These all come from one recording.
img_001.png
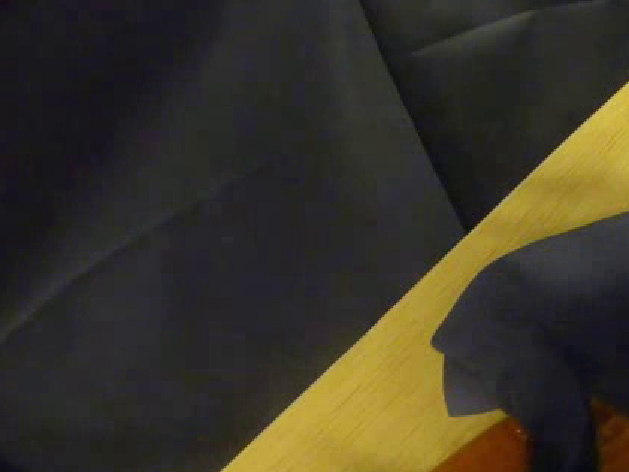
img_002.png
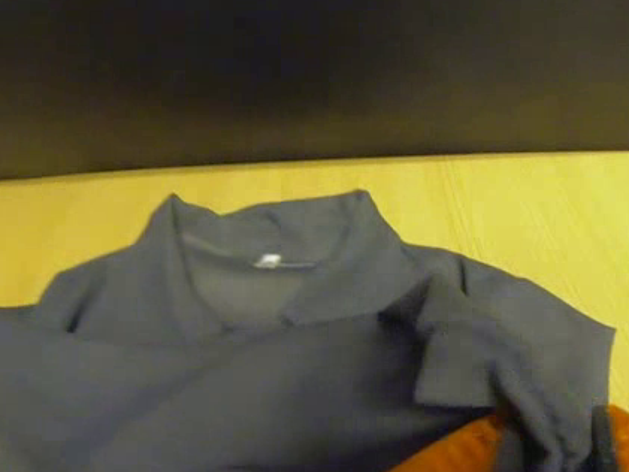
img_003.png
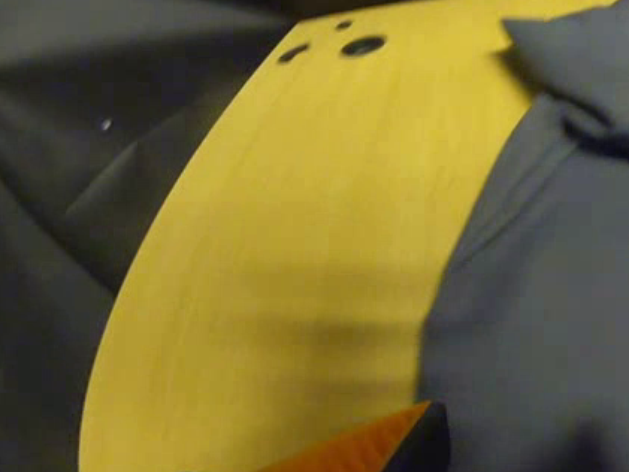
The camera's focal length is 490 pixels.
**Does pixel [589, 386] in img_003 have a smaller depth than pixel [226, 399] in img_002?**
Yes.

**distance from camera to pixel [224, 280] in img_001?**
57.0 cm.

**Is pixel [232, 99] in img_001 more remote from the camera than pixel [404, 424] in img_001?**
Yes.

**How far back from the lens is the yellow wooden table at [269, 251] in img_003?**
33.1 cm.

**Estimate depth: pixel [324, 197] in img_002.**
38.5 cm.

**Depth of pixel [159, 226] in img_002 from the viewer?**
38.3 cm.

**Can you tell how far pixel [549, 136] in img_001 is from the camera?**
52.9 cm.

